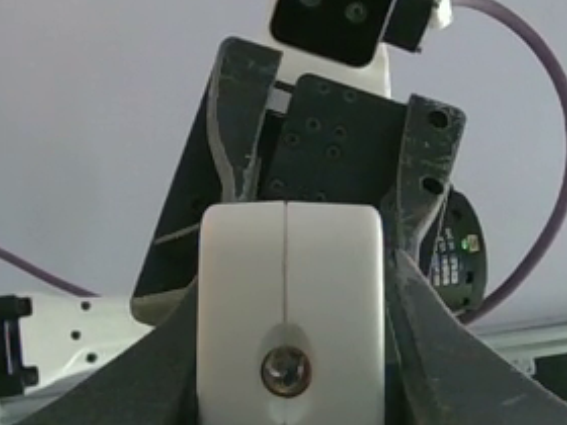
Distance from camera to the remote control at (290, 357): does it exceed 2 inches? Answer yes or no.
Yes.

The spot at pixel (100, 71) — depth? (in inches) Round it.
34 inches.

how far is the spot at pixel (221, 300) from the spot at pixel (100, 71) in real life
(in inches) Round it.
31 inches.

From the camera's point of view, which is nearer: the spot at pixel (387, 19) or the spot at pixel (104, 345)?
The spot at pixel (387, 19).

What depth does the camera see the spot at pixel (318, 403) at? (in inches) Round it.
4 inches.

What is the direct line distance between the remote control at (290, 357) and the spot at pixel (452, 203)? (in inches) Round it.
12 inches.

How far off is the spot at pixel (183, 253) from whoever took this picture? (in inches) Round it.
11 inches.

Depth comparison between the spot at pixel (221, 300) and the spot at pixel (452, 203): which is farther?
The spot at pixel (452, 203).

